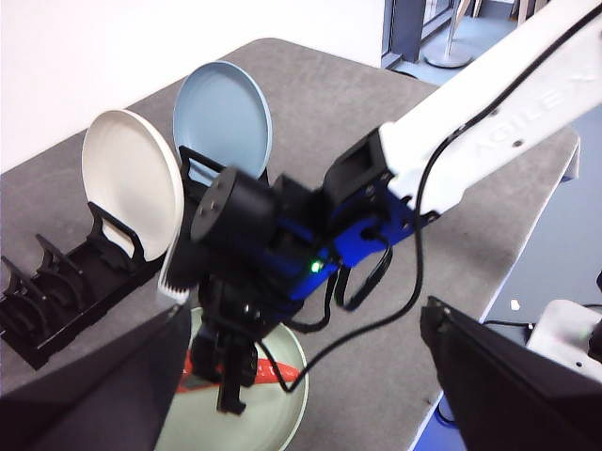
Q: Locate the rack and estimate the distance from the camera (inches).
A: (x=56, y=309), 20.5 in
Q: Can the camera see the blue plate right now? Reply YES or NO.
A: YES
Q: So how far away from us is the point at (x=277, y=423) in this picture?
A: 17.2 in
